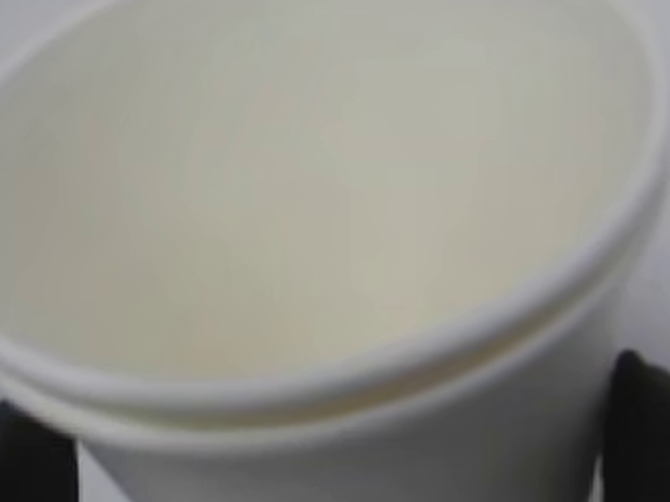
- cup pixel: 324,324
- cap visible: NO.
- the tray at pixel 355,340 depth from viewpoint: Tray not found.
